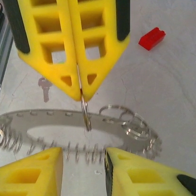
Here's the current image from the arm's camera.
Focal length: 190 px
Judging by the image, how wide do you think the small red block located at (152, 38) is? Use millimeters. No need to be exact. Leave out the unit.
36

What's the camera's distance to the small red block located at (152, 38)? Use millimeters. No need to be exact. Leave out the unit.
428

